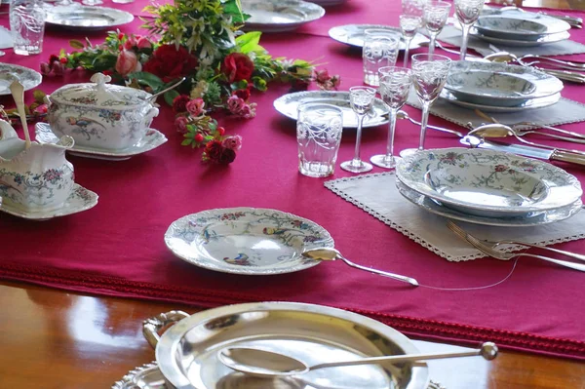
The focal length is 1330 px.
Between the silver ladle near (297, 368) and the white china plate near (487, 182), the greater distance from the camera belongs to the white china plate.
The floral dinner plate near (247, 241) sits 1.59m from the camera.
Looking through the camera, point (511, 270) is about 1.58m away.
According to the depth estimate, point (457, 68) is 2.24m from the camera.
